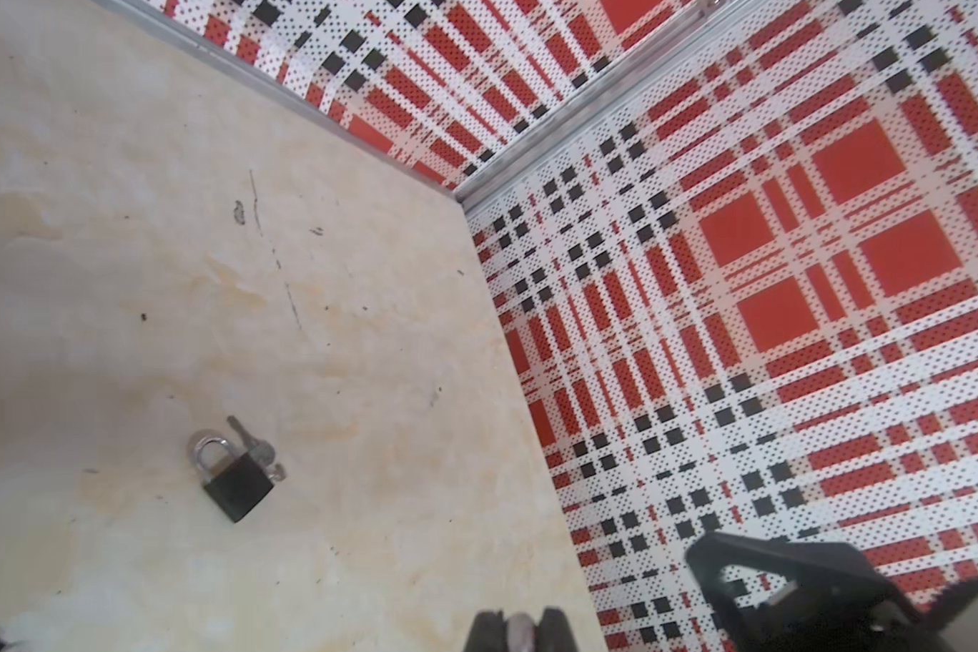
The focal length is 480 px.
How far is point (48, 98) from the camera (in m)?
0.309
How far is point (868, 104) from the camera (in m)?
0.555
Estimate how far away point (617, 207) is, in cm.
69.6
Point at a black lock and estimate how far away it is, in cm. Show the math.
Location: (239, 485)
Edge pixels: (196, 443), (257, 504)
Apparent size = sqrt((257 - 196)**2 + (504 - 443)**2) = 86 px
Real size ~ 5.2 cm
Depth = focal length * real size / apparent size = 480 * 5.2 / 86 = 29.0 cm
